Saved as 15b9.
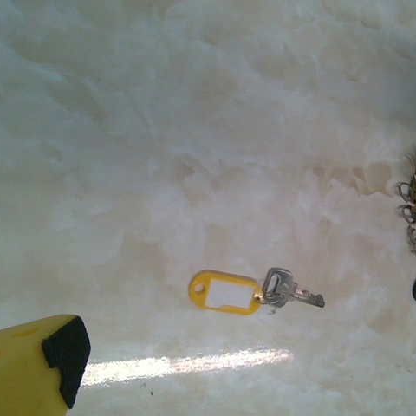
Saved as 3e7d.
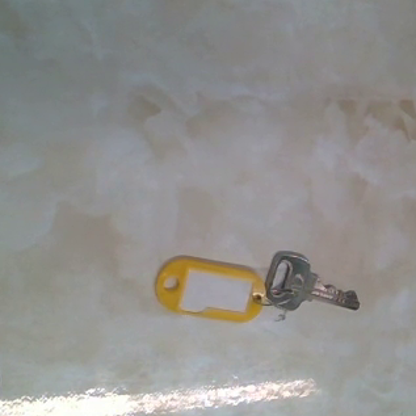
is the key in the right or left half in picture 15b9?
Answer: right
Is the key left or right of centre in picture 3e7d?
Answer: right
